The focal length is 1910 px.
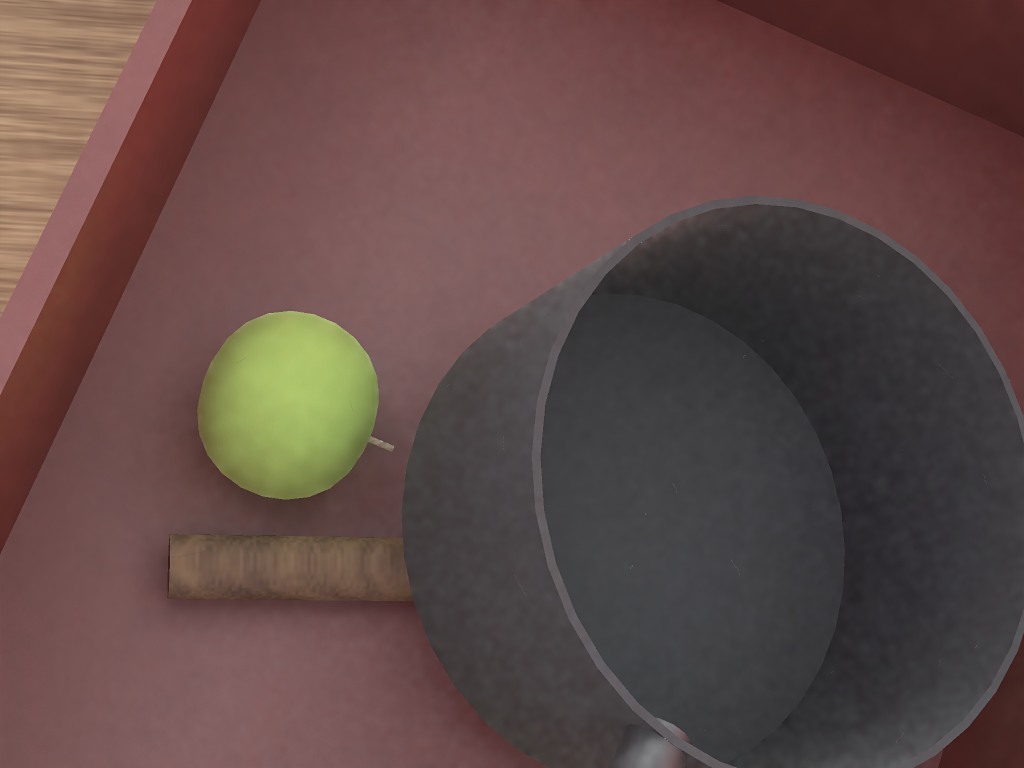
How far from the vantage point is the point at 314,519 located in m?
0.759

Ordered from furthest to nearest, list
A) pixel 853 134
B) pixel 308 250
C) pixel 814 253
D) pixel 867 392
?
1. pixel 853 134
2. pixel 308 250
3. pixel 867 392
4. pixel 814 253

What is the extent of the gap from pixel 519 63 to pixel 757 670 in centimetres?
28.2

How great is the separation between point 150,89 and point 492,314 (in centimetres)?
21.9

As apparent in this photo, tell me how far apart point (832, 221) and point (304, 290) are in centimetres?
23.0

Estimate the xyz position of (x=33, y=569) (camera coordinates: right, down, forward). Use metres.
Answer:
(-0.183, 0.071, 0.732)

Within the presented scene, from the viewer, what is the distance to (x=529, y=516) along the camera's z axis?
1.953ft

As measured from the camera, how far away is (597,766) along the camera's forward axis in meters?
0.666

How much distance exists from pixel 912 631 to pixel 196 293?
312 millimetres

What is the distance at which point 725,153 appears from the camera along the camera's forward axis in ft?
2.760

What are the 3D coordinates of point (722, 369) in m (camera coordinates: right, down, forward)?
(0.084, -0.006, 0.765)

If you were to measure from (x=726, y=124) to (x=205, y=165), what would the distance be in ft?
0.752

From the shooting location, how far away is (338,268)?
790mm

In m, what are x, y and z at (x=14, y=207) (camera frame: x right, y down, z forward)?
(-0.201, -0.071, 0.772)

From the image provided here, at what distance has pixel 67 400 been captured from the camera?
0.737m

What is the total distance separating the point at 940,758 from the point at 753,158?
0.881 feet

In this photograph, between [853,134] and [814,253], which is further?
[853,134]

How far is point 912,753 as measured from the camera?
2.091ft

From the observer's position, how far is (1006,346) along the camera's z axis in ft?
2.768

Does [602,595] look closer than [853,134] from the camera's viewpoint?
Yes

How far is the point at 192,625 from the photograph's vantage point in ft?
2.423

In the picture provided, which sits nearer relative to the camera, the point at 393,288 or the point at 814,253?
the point at 814,253

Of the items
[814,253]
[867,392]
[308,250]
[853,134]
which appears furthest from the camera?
[853,134]
